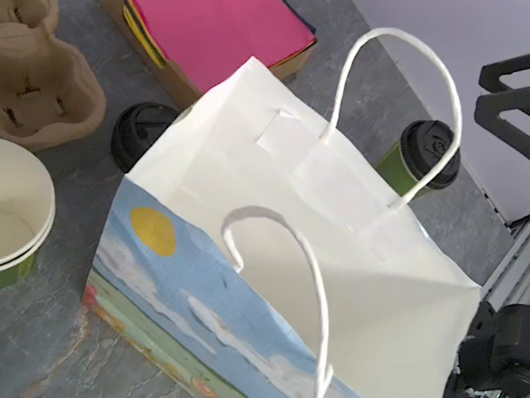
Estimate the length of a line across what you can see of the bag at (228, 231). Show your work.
Actual span ≈ 20.7 cm
Opposite edges: (105, 225), (433, 243)
Apparent span = √((433 - 105)² + (243 - 225)²) = 328 px
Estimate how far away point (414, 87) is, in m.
0.81
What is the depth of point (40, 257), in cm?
42.1
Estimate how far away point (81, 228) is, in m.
0.45
